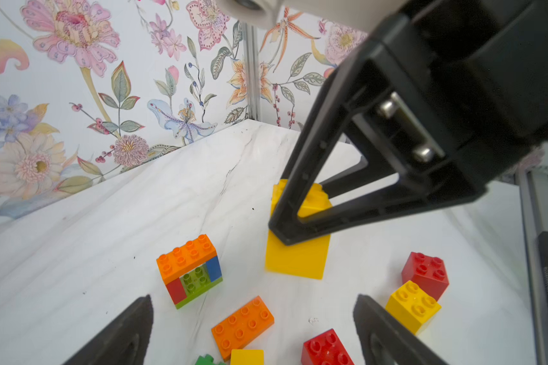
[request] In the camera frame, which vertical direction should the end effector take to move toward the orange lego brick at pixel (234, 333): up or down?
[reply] down
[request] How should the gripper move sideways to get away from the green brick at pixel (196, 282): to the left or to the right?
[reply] right
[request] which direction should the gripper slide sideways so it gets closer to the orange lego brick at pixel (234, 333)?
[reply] left
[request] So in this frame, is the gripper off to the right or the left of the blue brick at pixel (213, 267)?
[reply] right
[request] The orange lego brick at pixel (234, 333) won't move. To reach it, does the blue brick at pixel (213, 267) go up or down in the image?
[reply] down
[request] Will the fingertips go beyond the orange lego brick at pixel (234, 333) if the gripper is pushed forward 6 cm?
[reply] No.
